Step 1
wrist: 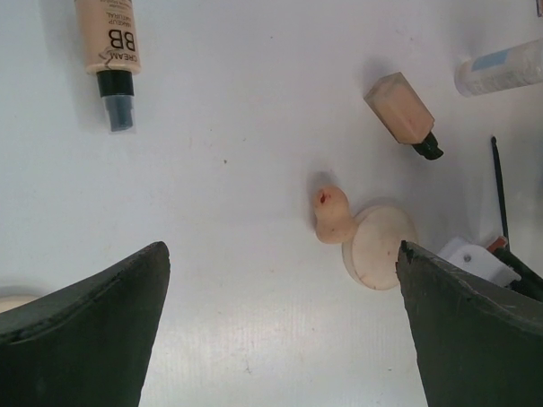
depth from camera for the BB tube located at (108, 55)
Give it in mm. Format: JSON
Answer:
{"result_mm": 259}
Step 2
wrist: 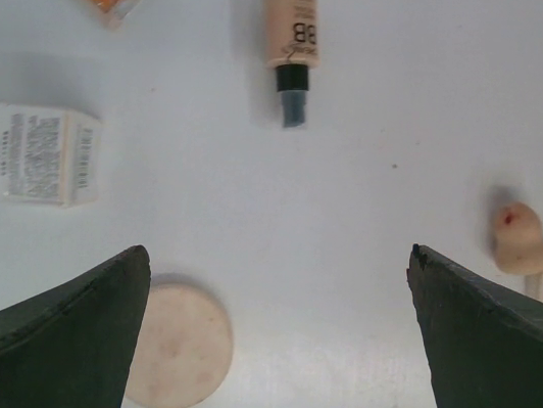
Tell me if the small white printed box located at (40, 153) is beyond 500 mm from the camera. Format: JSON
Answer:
{"result": false}
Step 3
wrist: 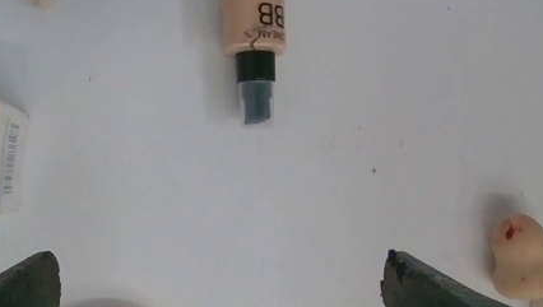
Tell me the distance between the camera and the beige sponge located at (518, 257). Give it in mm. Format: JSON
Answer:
{"result_mm": 346}
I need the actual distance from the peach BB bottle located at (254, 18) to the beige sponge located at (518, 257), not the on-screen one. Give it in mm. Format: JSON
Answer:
{"result_mm": 216}
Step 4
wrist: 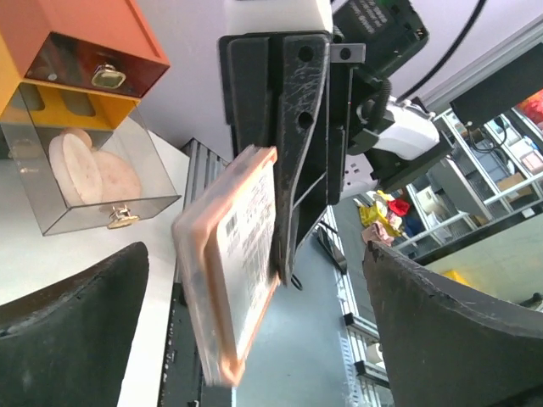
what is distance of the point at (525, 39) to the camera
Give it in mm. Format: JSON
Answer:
{"result_mm": 768}
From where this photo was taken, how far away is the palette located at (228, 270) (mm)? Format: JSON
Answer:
{"result_mm": 115}
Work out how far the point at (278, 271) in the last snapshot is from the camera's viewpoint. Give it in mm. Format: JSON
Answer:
{"result_mm": 177}
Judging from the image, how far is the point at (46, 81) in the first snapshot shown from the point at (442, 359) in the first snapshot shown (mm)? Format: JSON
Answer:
{"result_mm": 297}
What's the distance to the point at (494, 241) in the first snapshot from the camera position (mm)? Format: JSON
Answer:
{"result_mm": 477}
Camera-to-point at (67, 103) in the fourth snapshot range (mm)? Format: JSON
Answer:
{"result_mm": 476}
